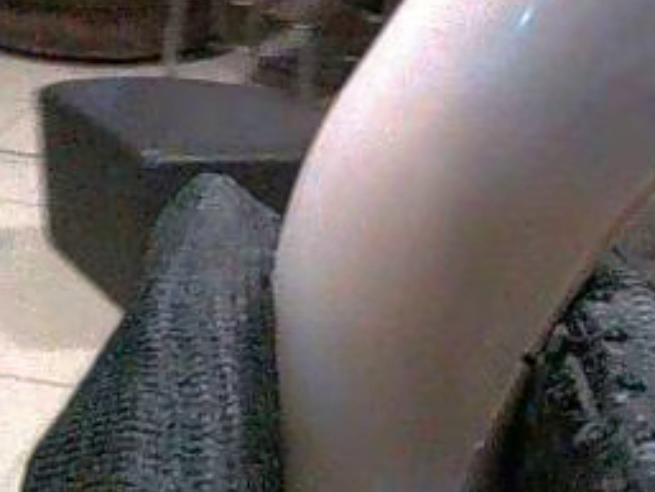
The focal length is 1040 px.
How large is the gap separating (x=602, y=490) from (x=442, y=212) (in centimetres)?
1.9

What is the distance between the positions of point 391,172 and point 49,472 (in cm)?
2.9

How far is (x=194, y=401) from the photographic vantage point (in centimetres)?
6.5

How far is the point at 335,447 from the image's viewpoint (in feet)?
0.243

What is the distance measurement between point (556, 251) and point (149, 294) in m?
0.032

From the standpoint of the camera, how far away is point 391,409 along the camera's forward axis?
0.236ft

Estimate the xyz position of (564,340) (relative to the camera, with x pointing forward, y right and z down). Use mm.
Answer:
(75, 17, 7)

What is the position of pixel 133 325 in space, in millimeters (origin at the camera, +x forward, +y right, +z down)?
(75, -14, 6)

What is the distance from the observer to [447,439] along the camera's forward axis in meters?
0.073

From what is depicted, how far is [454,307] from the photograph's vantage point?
0.069 metres

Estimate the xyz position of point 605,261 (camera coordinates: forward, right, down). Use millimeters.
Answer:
(83, 22, 1)

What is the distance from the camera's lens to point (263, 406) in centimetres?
6.9

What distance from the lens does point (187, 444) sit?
6.2cm

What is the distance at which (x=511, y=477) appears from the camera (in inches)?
3.03

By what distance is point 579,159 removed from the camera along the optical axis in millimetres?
66
